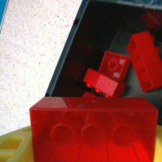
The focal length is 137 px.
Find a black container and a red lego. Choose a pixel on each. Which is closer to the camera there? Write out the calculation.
Black container: at (81, 40), depth ≈ 15.5 cm
Red lego: at (93, 129), depth ≈ 6.3 cm
Depths: 6.3 < 15.5
Closer to the camera: red lego
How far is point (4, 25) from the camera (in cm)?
39.8
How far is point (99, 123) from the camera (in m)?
0.063
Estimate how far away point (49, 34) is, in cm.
28.8
